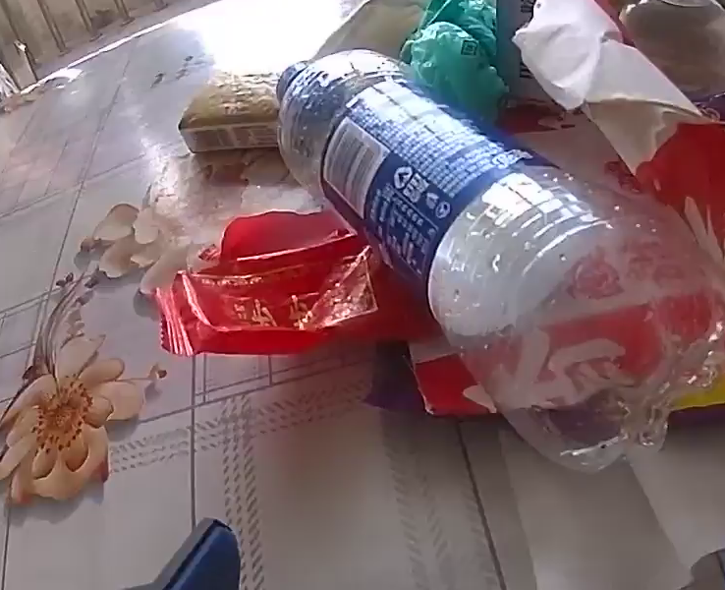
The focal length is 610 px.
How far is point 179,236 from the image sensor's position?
0.305 metres

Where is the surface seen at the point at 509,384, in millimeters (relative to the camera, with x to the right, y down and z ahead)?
(35, 22, 143)

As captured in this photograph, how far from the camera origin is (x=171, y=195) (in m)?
0.332

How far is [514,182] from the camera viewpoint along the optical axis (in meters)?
0.158

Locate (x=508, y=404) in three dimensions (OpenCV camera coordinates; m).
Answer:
(0.036, 0.027, 0.146)

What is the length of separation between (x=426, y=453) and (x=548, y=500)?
4.3cm

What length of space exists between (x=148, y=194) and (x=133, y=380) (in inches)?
5.27

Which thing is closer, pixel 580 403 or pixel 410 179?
pixel 580 403

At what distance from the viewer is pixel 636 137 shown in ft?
0.480

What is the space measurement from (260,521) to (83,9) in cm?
254.9

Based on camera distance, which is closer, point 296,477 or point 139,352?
point 296,477

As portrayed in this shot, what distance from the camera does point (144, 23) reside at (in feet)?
6.848

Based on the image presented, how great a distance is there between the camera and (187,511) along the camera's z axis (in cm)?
20.1

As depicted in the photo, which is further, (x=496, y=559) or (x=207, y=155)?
(x=207, y=155)

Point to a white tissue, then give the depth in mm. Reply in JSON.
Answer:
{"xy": [595, 518], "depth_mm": 161}

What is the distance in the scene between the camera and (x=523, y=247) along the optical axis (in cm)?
14.2

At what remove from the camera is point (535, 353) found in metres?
0.136

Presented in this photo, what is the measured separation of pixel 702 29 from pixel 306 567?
0.310m
